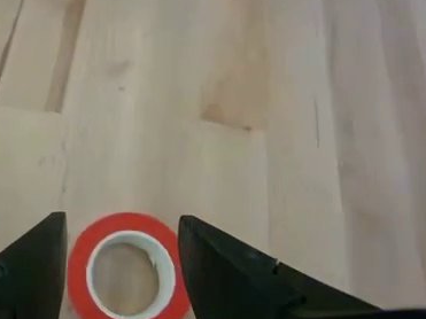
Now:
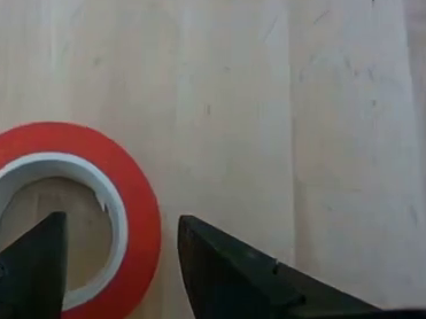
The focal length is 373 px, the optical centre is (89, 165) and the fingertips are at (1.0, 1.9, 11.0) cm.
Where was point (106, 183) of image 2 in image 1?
[162, 250]
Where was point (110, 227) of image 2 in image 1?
[157, 276]
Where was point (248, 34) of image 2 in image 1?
[242, 161]
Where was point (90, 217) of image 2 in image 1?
[145, 269]
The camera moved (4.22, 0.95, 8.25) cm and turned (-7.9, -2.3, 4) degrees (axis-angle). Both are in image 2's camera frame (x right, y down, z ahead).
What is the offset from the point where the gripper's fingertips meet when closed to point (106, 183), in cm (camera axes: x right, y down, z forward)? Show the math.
Same point in image 1: (162, 250)
Lens distortion: small
Without the rotation = (162, 250) rotated by (7.9, 2.3, -4) degrees = (180, 192)
Parallax in x = 180 − 106 = 74 px
Pixels from centre = 180 − 89 = 91 px
Depth = (focal length × move right − pixels from centre × move ahead) / parallax = (373 × 4.22 − 91 × 8.25) / 74 = (1574.06 − 750.75) / 74 = 823.31 / 74 = 11.1 cm
Right of the camera = (x − centre x) × depth / focal length = (106 − 89) × 11.1 / 373 = 0.5 cm
Down from the camera = (y − centre y) × depth / focal length = (183 − 165) × 11.1 / 373 = 0.5 cm
From the fingertips = (right, down, depth) − fingertips = (0.5, 0.5, 11.1) − (1.0, 1.9, 11.0) = (-0.5, -1.4, 0.1) cm
Between the fingers? maybe
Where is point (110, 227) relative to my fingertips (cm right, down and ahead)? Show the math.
Same point in image 1: (157, 276)
Lens distortion: small
Without the rotation = (157, 276) rotated by (7.9, 2.3, -4) degrees = (176, 217)
Parallax in x = 176 − 110 = 66 px
Pixels from centre = 176 − 89 = 87 px
Depth = (focal length × move right − pixels from centre × move ahead) / parallax = (373 × 4.22 − 87 × 8.25) / 66 = (1574.06 − 717.75) / 66 = 856.31 / 66 = 13.0 cm
Right of the camera = (x − centre x) × depth / focal length = (110 − 89) × 13.0 / 373 = 0.7 cm
Down from the camera = (y − centre y) × depth / focal length = (227 − 165) × 13.0 / 373 = 2.2 cm
From the fingertips = (right, down, depth) − fingertips = (0.7, 2.2, 13.0) − (1.0, 1.9, 11.0) = (-0.3, 0.3, 2.0) cm
Between the fingers? no
